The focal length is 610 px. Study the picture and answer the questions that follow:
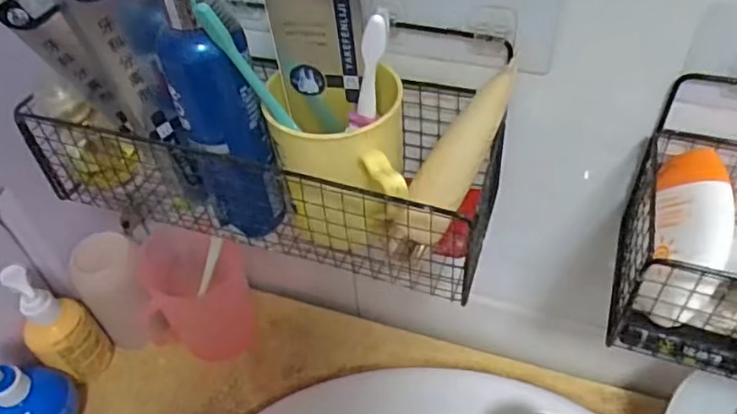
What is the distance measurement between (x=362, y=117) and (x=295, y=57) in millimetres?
50

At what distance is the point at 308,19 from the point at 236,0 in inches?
4.38

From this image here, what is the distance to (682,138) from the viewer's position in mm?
352

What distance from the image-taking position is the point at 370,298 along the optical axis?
0.609m

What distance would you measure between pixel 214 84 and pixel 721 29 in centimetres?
26.8

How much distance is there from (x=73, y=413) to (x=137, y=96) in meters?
0.324

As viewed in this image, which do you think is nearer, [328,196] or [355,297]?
[328,196]

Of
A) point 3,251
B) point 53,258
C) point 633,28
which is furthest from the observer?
point 53,258

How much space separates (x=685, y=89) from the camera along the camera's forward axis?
33.3 cm

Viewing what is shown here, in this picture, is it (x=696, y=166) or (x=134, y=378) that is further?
(x=134, y=378)

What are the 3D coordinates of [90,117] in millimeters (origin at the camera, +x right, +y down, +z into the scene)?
(-184, -59, 402)

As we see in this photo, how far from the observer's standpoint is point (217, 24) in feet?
1.011

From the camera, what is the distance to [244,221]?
39.6cm

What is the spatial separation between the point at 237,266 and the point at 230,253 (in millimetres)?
15

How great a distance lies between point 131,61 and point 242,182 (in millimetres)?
93

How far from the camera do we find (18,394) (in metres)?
0.491

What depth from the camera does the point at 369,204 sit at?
13.27 inches

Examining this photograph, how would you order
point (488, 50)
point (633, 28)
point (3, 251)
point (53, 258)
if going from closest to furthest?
point (633, 28), point (488, 50), point (3, 251), point (53, 258)

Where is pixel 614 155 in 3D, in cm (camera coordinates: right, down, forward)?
(15.2, -3.2, 37.7)

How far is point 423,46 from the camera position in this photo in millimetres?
374

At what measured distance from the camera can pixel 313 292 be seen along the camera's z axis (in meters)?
0.598

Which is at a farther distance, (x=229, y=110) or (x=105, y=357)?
(x=105, y=357)

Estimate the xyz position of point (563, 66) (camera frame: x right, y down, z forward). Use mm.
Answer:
(113, -81, 351)
